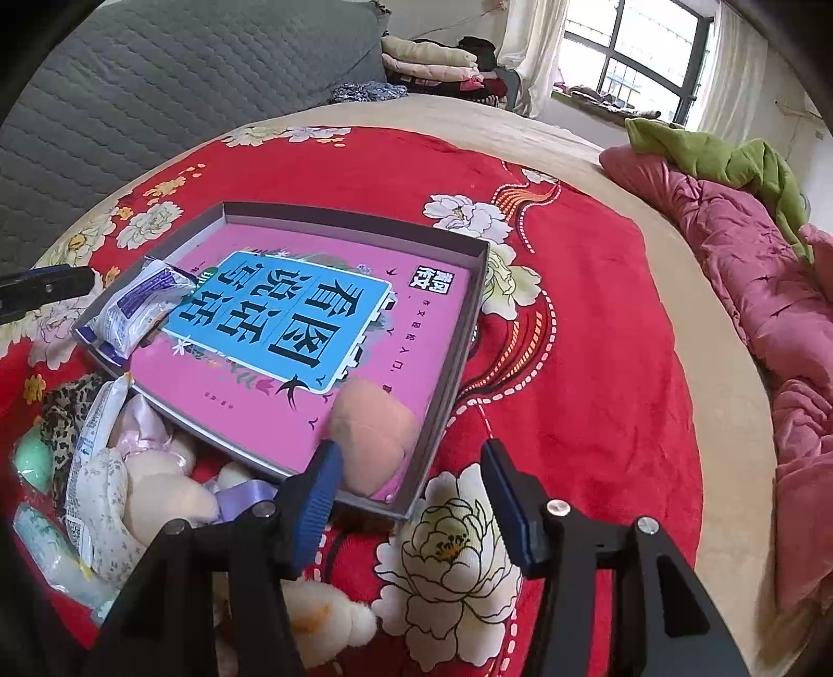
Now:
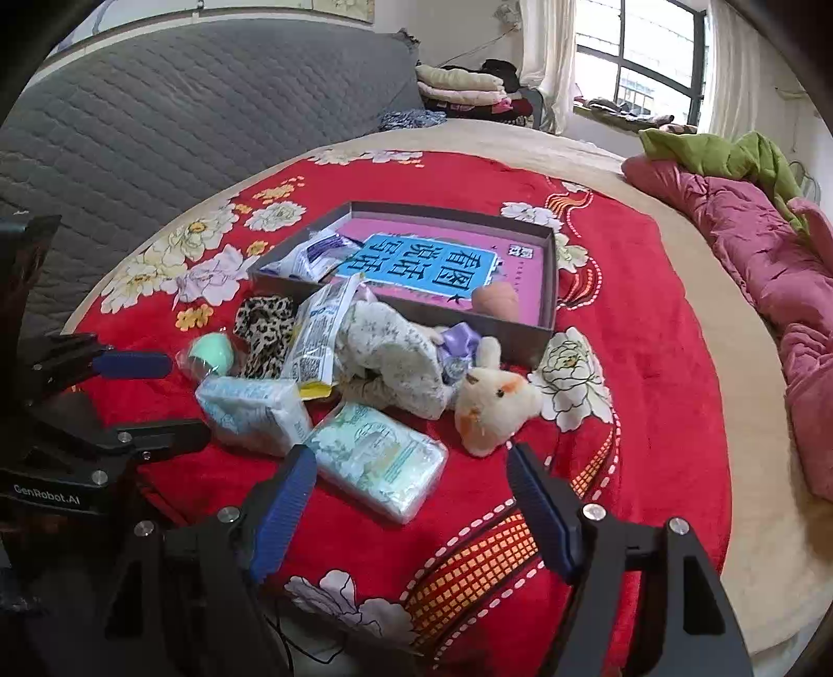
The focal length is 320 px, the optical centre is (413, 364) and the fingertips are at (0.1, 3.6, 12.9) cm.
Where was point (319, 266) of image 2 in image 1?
[141, 320]
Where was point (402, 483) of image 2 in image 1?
out of view
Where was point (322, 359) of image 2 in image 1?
[80, 528]
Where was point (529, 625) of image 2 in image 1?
out of view
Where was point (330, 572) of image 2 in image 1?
out of view
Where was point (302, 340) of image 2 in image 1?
[67, 489]
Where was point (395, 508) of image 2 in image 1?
out of view
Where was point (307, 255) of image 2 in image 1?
[120, 310]
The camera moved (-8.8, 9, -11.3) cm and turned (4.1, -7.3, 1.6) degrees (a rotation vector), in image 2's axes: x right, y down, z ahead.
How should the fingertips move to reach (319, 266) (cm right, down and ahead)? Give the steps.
Match in image 1: (141, 320)
Lens distortion: too large to triangulate
Depth by eye ~ 32.3 cm
Right of the camera ~ -10.1 cm
Down from the camera ~ -10.6 cm
From the fingertips = (right, down, depth) - fingertips = (-10.1, -10.6, 32.3) - (0.1, 3.6, 12.9) = (-10.2, -14.2, 19.4) cm
Between the fingers? no
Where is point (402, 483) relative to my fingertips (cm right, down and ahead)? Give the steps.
Match in image 1: out of view, so can't triangulate
Depth by eye ~ 16.6 cm
Right of the camera ~ -0.6 cm
Down from the camera ~ 6.5 cm
From the fingertips = (right, down, depth) - fingertips = (-0.6, 6.5, 16.6) - (0.1, 3.6, 12.9) = (-0.7, 2.9, 3.7) cm
Between the fingers? no
